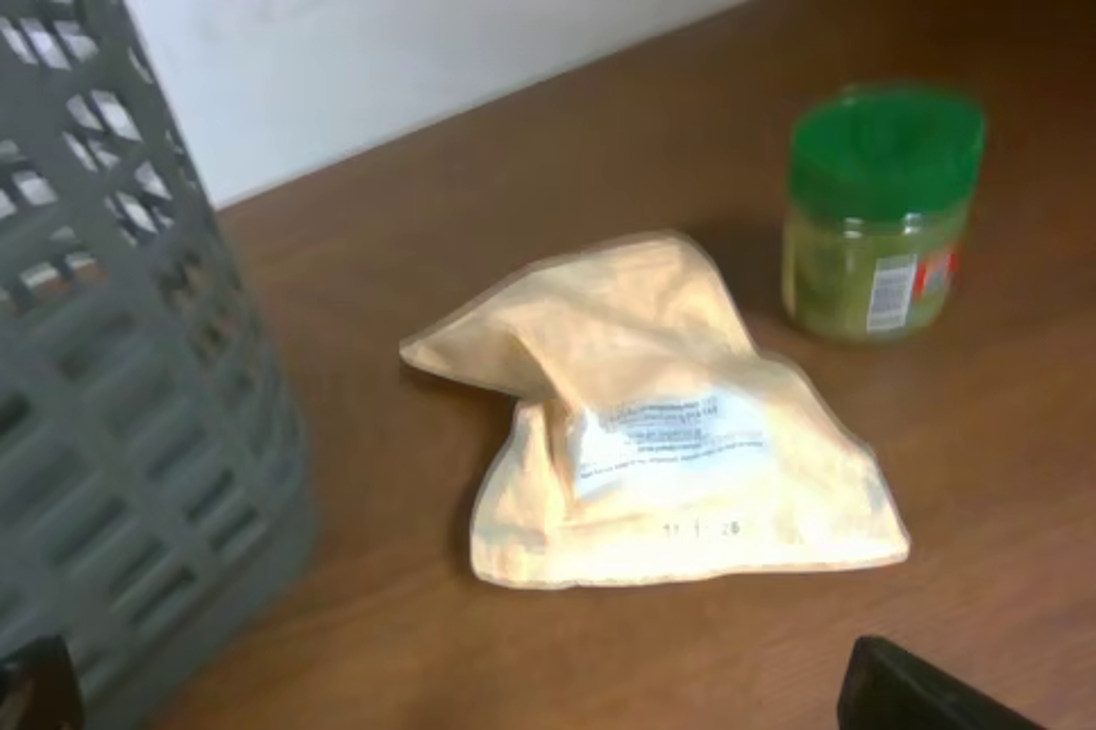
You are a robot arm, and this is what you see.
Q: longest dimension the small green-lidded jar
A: approx. 103mm
